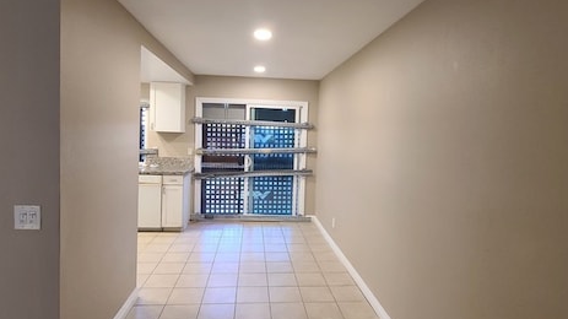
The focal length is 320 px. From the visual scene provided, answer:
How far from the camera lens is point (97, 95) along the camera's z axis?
200cm

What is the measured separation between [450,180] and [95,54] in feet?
7.25

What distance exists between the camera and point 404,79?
92.3 inches

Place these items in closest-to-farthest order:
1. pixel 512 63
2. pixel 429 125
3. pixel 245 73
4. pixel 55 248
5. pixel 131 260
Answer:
pixel 512 63, pixel 55 248, pixel 429 125, pixel 131 260, pixel 245 73

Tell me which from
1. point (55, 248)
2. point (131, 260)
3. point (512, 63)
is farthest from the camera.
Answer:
point (131, 260)

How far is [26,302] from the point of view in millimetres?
1648

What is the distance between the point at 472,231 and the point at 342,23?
1769mm

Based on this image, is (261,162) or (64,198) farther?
(261,162)

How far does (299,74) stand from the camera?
15.7 feet

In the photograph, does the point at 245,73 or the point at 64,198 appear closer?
the point at 64,198

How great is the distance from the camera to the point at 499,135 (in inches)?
56.5

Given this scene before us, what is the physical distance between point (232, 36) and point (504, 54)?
7.20 feet

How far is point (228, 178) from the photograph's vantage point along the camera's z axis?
18.0 feet

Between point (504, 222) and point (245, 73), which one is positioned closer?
point (504, 222)

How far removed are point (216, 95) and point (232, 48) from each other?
6.30 feet

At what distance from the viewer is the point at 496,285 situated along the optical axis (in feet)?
4.76

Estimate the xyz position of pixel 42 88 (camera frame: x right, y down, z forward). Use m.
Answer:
(-1.19, -0.35, 1.58)

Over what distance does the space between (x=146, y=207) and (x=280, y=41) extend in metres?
3.12

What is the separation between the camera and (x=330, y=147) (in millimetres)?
4597

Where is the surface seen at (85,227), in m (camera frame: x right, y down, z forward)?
(-1.17, 0.40, 1.90)

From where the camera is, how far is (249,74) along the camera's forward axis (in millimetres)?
4893

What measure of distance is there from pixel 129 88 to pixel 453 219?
242 centimetres

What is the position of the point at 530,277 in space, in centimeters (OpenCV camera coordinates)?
(96, 46, 127)
